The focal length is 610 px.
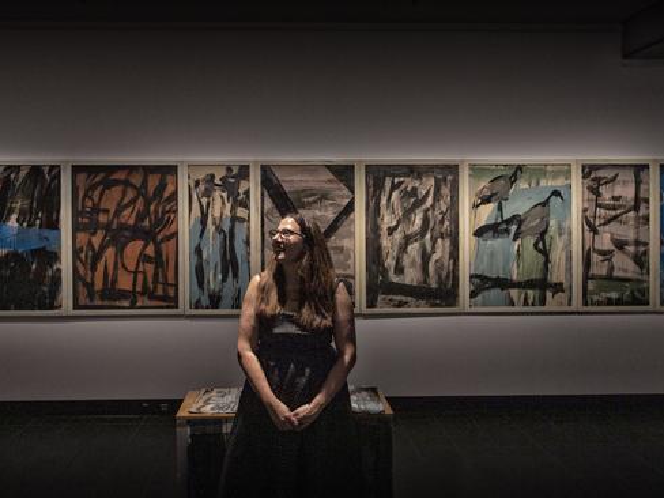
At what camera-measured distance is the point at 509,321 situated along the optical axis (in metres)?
5.55

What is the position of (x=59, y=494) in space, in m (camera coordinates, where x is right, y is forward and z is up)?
(-1.68, 3.62, -1.51)

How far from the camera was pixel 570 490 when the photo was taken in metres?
3.90

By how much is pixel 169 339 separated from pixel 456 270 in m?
2.61

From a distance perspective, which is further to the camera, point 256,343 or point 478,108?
point 478,108

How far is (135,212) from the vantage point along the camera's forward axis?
5160mm

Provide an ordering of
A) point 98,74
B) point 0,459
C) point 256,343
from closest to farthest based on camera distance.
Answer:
point 256,343
point 0,459
point 98,74

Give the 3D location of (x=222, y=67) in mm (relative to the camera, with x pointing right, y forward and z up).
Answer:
(-969, 5303, 1604)

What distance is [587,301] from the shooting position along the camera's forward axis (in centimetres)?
557

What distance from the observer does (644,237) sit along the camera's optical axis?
5593 mm

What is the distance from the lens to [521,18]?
5330 mm

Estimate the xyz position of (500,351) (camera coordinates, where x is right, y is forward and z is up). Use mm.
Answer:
(1496, 5556, -920)

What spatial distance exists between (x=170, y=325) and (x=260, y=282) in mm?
2512

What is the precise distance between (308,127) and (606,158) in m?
2.64

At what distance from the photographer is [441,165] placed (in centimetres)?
543

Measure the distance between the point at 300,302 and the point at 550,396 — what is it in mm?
3517

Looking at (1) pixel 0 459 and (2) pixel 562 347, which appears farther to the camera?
(2) pixel 562 347

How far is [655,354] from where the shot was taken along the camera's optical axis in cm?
569

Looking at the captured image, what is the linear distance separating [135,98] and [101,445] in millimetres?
2911

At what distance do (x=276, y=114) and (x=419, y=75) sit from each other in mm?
1318

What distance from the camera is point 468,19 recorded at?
17.5 ft

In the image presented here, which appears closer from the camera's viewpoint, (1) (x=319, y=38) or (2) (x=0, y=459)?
(2) (x=0, y=459)

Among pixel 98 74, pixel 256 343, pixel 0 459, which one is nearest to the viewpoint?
pixel 256 343
